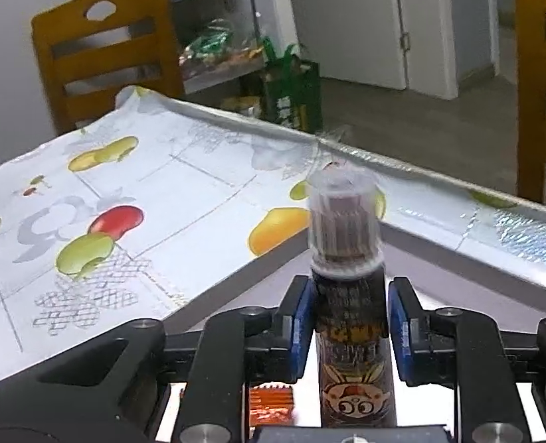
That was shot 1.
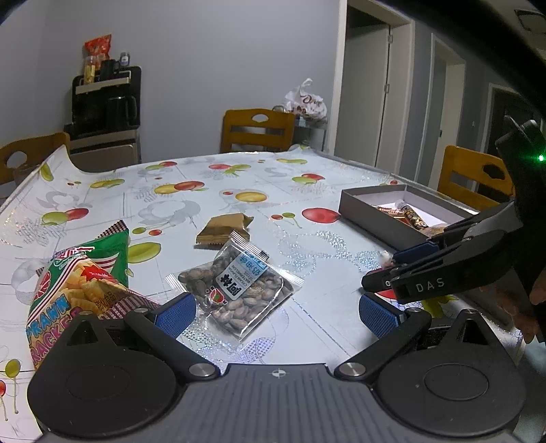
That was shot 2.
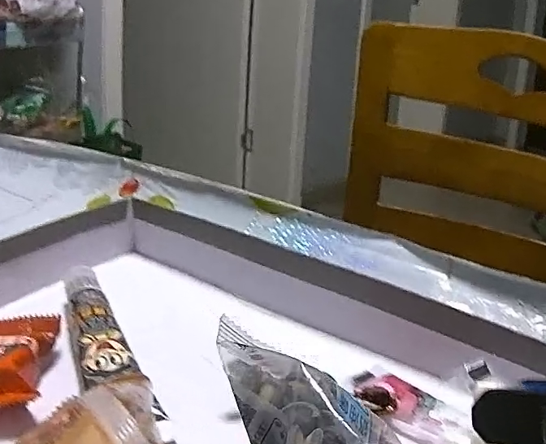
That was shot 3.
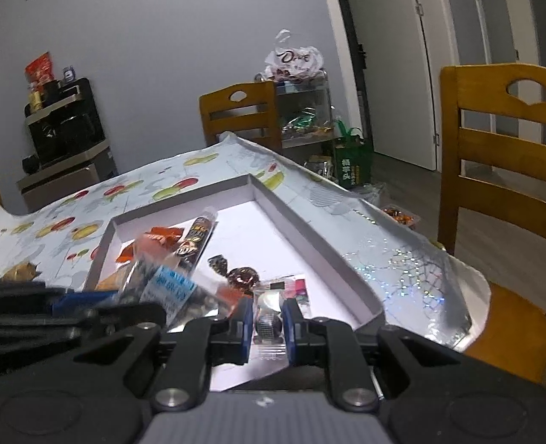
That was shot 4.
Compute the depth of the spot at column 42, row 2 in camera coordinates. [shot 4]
about 3.4 ft

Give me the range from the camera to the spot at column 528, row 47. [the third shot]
about 2.4 ft

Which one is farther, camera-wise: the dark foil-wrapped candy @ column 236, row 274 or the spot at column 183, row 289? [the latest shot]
the dark foil-wrapped candy @ column 236, row 274

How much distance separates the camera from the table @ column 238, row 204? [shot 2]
about 1.3 ft

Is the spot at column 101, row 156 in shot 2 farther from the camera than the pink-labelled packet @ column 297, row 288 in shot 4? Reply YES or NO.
YES

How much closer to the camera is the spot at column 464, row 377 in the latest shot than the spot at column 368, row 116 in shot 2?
7.7 ft

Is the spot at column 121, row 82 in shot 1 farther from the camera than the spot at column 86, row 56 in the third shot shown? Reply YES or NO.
NO

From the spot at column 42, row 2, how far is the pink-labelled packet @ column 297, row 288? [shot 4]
about 6.4 ft

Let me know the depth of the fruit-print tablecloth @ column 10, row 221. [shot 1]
about 1.5 ft

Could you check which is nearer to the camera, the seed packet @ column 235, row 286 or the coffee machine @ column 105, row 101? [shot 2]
the seed packet

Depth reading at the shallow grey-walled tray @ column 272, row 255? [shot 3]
about 1.0 ft

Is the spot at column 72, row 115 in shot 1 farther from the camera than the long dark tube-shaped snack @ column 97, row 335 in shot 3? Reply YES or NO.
YES

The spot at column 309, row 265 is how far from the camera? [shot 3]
about 1.0 ft

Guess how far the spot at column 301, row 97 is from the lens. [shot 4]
about 4.9 ft

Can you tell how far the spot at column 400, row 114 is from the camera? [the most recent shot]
about 8.1 ft

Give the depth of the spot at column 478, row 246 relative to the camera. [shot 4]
about 4.5 ft

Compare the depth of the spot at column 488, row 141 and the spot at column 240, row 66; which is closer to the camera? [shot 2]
the spot at column 240, row 66

